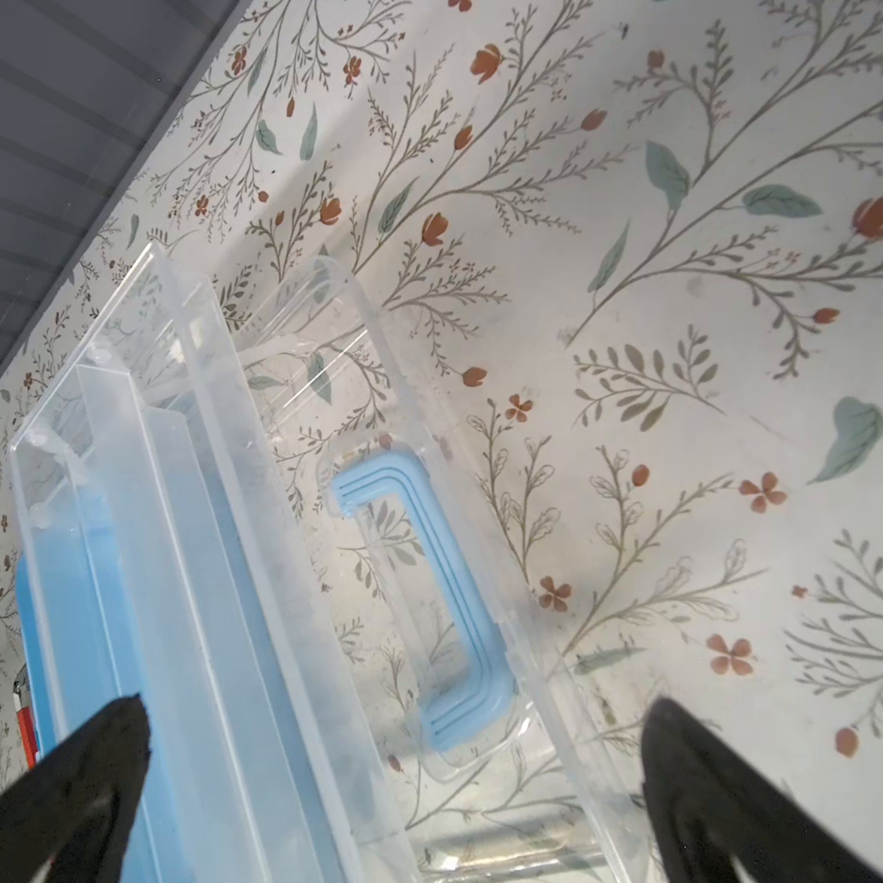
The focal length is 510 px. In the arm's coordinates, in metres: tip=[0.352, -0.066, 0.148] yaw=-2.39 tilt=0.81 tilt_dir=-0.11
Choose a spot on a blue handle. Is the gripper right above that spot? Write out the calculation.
Blue handle: pixel (473, 703)
Spot straight below the gripper: (576, 602)
Error right in the picture ≈ -0.046 m
Error up in the picture ≈ -0.045 m
Picture right, in the arm's axes = (cos(yaw), sin(yaw)) = (cos(-2.39), sin(-2.39)) = (-0.731, -0.683)
Picture up, in the arm's axes = (-sin(yaw), cos(yaw)) = (0.683, -0.731)
Move = error right × picture right + error up × picture up = -0.046 × (-0.731, -0.683) + (-0.045) × (0.683, -0.731) = (0.003, 0.064) m
New position = tip + move = (0.352, -0.066) + (0.003, 0.064) = (0.355, -0.002) m
Distance to move = √(0.003² + 0.064²) = 0.064 m
Lined up (within 0.02 m)? 0.064 ≥ 0.02, so no
